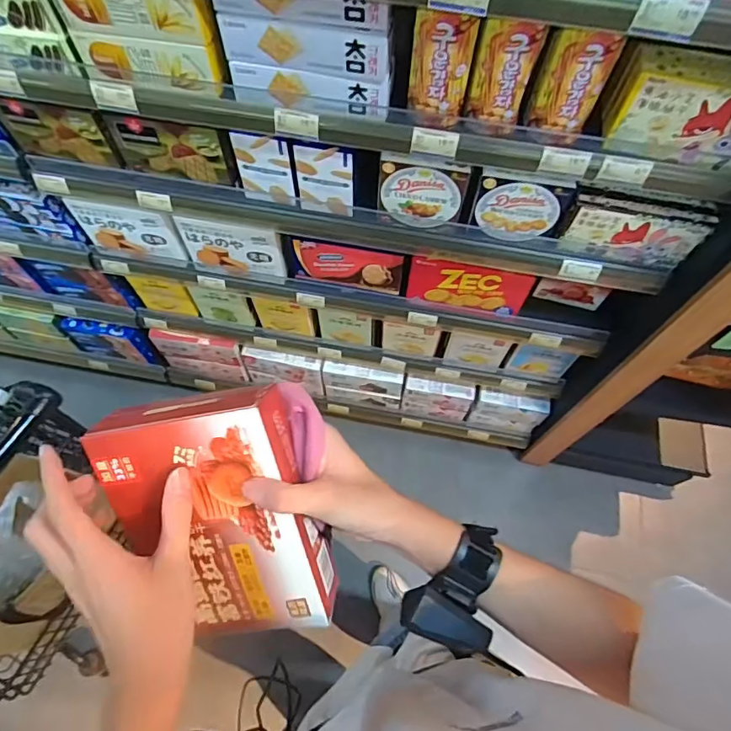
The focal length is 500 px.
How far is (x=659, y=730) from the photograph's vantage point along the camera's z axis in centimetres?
26.3

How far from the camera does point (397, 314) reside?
113.9 centimetres

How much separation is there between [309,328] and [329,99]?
677 mm

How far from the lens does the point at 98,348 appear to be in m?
1.561

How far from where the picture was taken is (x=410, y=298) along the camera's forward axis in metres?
1.087

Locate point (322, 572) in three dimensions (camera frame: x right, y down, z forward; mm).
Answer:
(-35, 171, 411)

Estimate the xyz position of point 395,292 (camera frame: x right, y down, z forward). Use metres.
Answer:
(0.065, -0.158, 1.076)

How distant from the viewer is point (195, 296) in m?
1.277

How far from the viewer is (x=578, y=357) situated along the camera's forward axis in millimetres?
1184

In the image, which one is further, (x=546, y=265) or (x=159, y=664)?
(x=546, y=265)

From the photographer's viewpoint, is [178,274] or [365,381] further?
[365,381]

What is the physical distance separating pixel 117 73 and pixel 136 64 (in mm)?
45

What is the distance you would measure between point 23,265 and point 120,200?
1.663 ft

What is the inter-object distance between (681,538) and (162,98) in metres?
1.791

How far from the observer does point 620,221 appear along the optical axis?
0.791 m

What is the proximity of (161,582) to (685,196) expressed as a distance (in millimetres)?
864

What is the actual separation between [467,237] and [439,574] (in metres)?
0.648

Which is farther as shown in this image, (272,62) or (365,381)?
(365,381)

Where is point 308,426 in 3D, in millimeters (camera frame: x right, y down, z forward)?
(-44, 47, 385)

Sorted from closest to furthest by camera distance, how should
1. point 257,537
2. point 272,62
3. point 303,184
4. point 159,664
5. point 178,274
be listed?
point 159,664 < point 257,537 < point 272,62 < point 303,184 < point 178,274

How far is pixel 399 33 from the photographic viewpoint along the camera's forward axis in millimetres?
669

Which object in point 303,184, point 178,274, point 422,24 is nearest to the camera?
point 422,24

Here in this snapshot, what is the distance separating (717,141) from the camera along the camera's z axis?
0.656 metres
